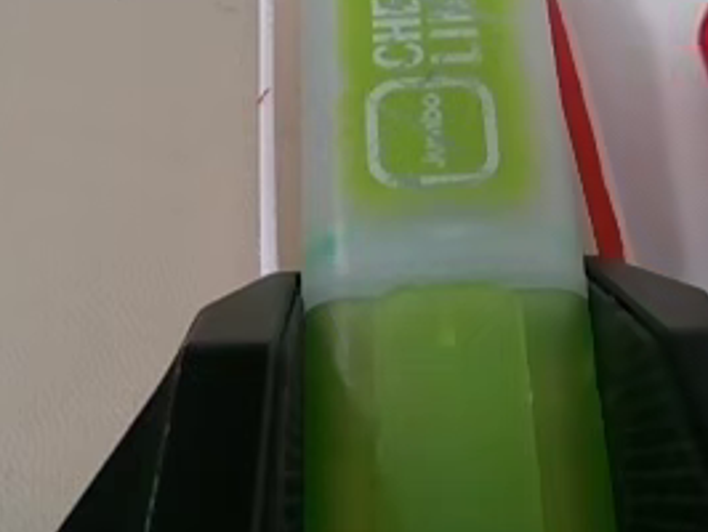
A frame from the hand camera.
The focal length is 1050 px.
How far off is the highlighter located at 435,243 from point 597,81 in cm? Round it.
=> 6 cm.
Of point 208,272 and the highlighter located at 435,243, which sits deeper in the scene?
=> Point 208,272.
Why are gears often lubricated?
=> Lubrication reduces friction and wear between their teeth.
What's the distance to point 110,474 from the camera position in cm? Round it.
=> 7 cm.
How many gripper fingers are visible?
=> Two
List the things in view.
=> Black gripper fingers, a green and whitish object, a beige surface, a white item with red markings
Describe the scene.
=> Two black gripper fingers are on either side of a green and whitish translucent object with white lettering on a lime-green patch. A plain beige surface is on the left. Something white with red markings is on the right.
